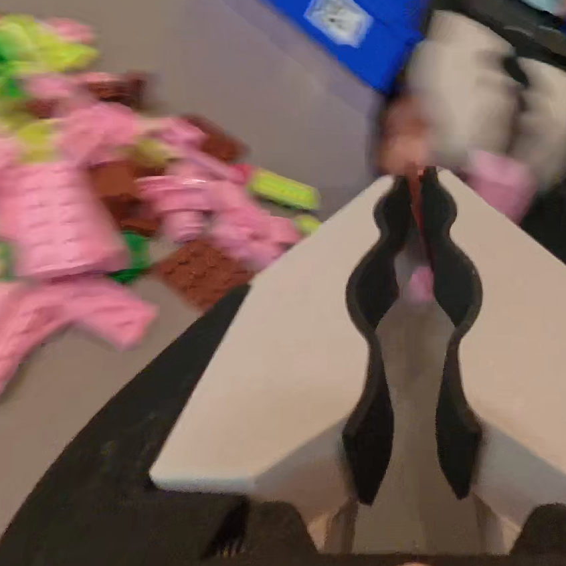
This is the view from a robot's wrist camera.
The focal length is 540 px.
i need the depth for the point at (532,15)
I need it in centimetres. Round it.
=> 24 cm
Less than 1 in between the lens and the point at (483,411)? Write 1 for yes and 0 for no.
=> 0
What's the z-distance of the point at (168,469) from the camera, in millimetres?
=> 73 mm
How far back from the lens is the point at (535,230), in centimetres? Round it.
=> 31 cm
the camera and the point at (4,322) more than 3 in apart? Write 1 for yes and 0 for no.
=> 1
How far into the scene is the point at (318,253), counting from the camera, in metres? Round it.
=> 0.10 m
